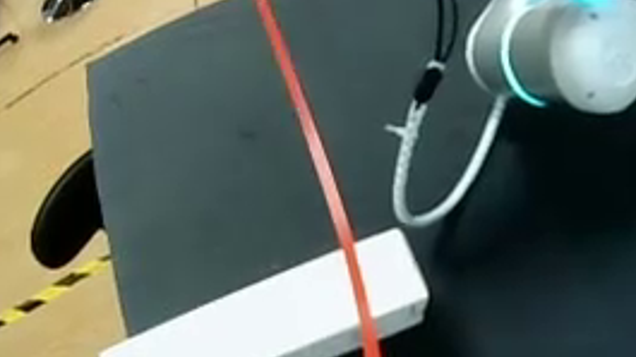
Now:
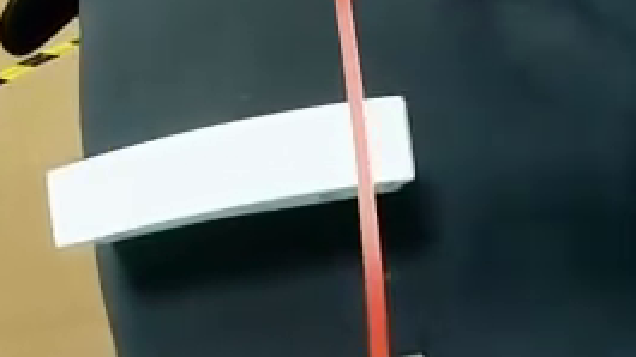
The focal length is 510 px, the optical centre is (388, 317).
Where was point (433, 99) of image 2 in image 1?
[430, 230]
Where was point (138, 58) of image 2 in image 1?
[164, 250]
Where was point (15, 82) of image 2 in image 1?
[53, 303]
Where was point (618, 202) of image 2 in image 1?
[627, 272]
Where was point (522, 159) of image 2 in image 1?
[528, 261]
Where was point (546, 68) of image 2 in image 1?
[524, 173]
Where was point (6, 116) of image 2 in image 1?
[49, 335]
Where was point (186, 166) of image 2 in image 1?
[225, 329]
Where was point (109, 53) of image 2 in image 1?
[137, 245]
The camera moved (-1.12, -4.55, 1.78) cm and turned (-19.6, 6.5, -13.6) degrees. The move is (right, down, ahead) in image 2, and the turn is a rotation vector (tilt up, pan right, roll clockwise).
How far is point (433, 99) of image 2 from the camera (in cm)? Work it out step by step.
Match in image 1: (430, 230)
Lens distortion: too large to triangulate
Depth ~ 44.5 cm
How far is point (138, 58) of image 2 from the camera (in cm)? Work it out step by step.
Match in image 1: (164, 250)
Lens distortion: too large to triangulate
Depth ~ 40.9 cm
